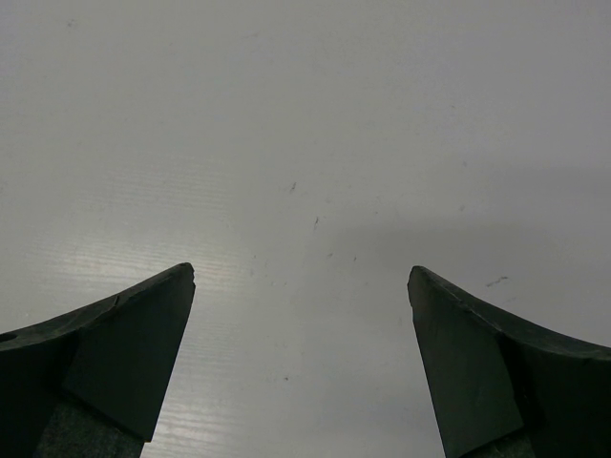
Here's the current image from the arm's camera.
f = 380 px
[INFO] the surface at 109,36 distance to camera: 36 centimeters
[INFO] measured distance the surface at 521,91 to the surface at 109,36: 39 centimeters
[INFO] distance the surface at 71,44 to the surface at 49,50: 2 centimeters
